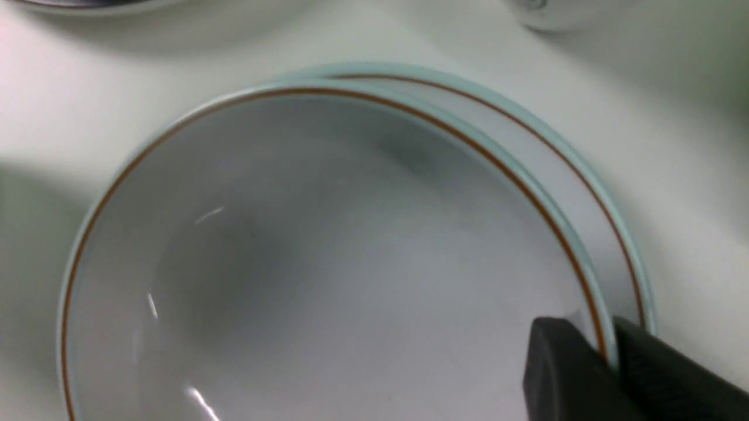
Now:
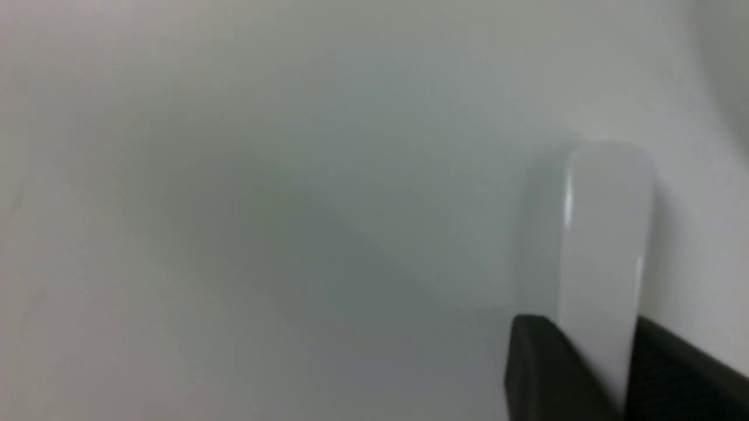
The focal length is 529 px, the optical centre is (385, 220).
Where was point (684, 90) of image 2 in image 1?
out of view
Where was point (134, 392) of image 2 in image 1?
out of view
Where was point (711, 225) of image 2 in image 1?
out of view
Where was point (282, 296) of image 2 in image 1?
out of view
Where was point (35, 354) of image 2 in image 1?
out of view
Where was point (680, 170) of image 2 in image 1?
out of view
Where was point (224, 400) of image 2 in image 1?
out of view
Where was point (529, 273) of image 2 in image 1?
out of view
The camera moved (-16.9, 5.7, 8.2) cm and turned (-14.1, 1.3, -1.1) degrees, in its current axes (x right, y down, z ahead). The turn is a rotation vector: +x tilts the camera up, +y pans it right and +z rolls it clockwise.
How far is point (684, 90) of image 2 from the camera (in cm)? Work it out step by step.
Same point in image 1: out of view, so can't triangulate
Estimated depth ≈ 12.0 cm
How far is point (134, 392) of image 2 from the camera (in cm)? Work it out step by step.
Same point in image 1: out of view, so can't triangulate
Estimated depth ≈ 13.1 cm
